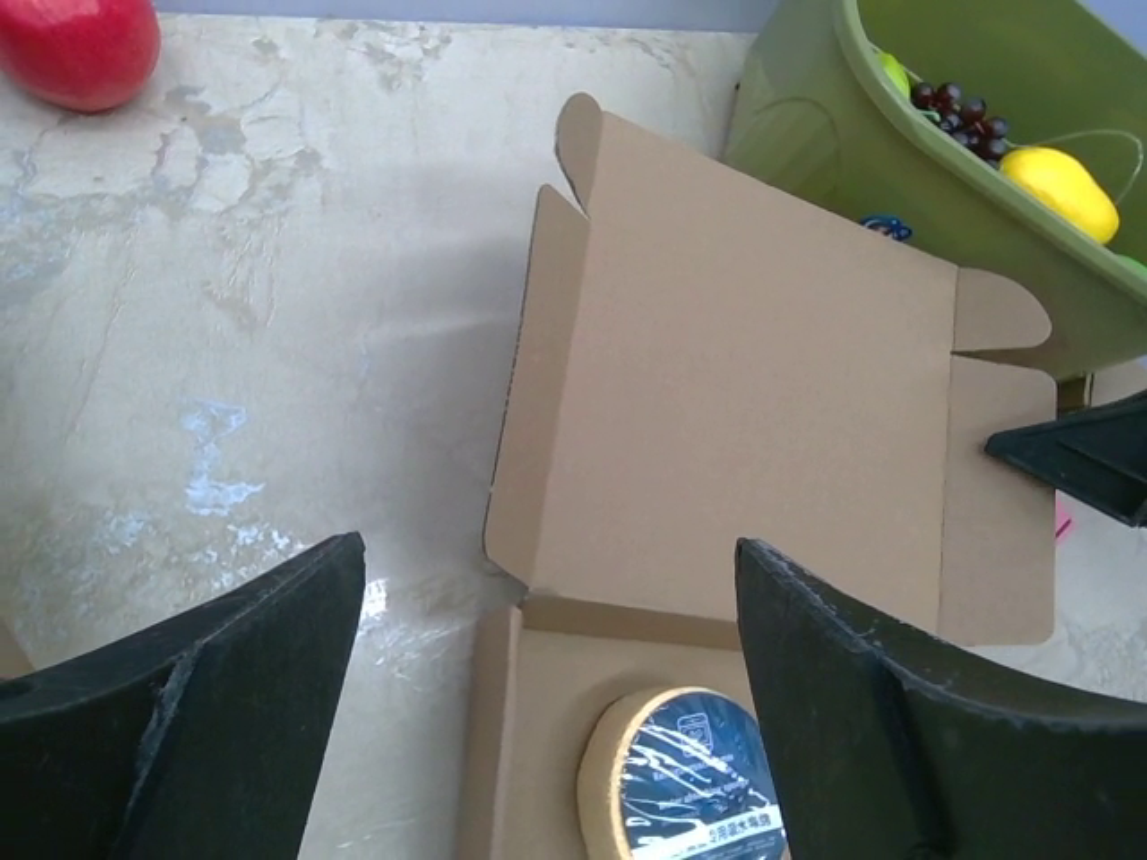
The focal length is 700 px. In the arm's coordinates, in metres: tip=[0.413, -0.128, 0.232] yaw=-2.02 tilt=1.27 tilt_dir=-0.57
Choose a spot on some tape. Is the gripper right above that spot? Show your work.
Tape: pixel (690, 780)
Spot straight below the gripper: (385, 652)
Gap right in the picture ~ 0.141 m
Gap up in the picture ~ -0.056 m
Picture right, in the arm's axes = (cos(yaw), sin(yaw)) = (cos(-2.02), sin(-2.02)) = (-0.434, -0.901)
Picture up, in the arm's axes = (-sin(yaw), cos(yaw)) = (0.901, -0.434)
Move = gap right * picture right + gap up * picture up = 0.141 * (-0.434, -0.901) + (-0.056) * (0.901, -0.434) = (-0.112, -0.103) m
New position = tip + move = (0.413, -0.128) + (-0.112, -0.103) = (0.301, -0.231) m
Length of the move = sqrt((-0.112)**2 + (-0.103)**2) = 0.152 m
Lined up (within 0.02 m)? 0.152 >= 0.02, so no
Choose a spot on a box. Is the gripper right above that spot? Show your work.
Box: pixel (753, 359)
Spot straight below the gripper: (385, 652)
Gap right in the picture ~ 0.161 m
Gap up in the picture ~ 0.149 m
Picture right, in the arm's axes = (cos(yaw), sin(yaw)) = (cos(-2.02), sin(-2.02)) = (-0.434, -0.901)
Picture up, in the arm's axes = (-sin(yaw), cos(yaw)) = (0.901, -0.434)
Move = gap right * picture right + gap up * picture up = 0.161 * (-0.434, -0.901) + 0.149 * (0.901, -0.434) = (0.064, -0.210) m
New position = tip + move = (0.413, -0.128) + (0.064, -0.210) = (0.477, -0.338) m
Length of the move = sqrt(0.064**2 + (-0.210)**2) = 0.220 m
Lined up (within 0.02 m)? 0.220 >= 0.02, so no
